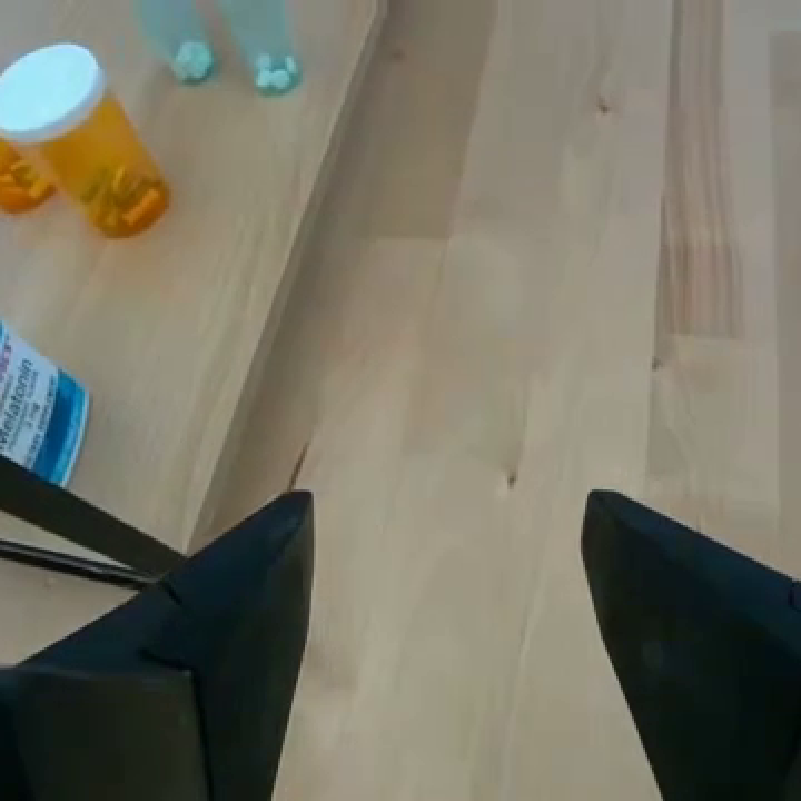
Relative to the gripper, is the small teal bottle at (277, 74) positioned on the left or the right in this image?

left

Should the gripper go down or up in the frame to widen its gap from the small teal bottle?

down

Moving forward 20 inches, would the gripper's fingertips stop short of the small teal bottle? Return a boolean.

false

